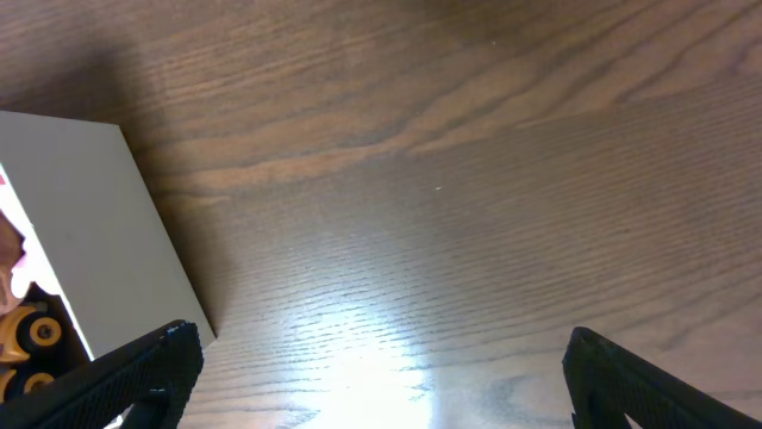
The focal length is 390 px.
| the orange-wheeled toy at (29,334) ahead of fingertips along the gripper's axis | 0.15 meters. |
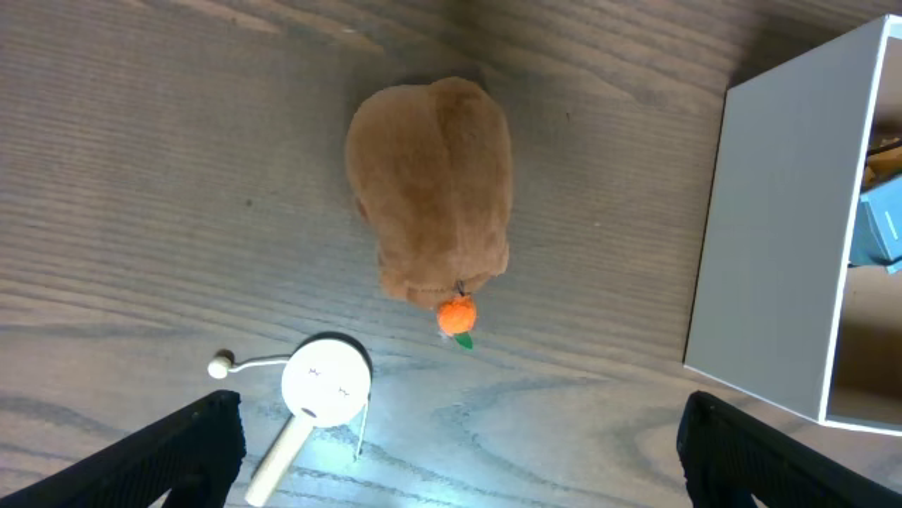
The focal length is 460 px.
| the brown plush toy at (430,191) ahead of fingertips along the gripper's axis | 0.12 meters. |
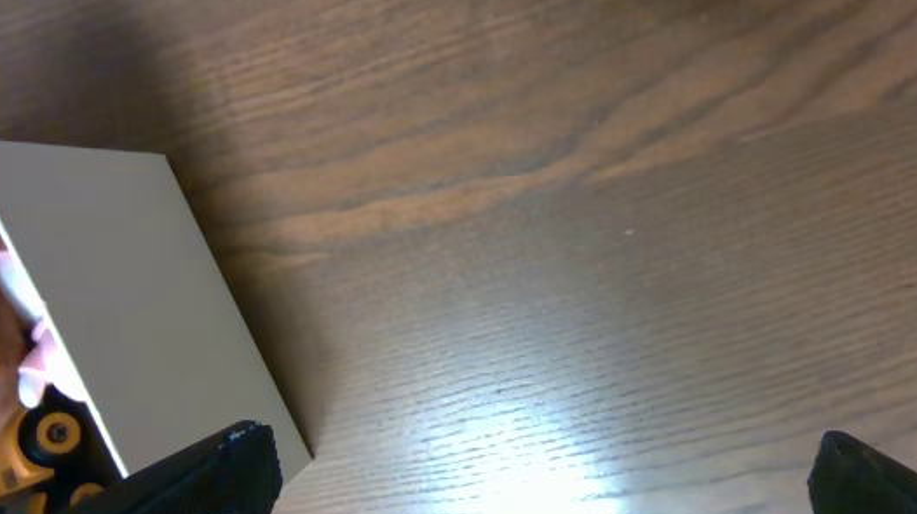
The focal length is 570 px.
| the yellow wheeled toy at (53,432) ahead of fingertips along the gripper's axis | 0.14 meters. |
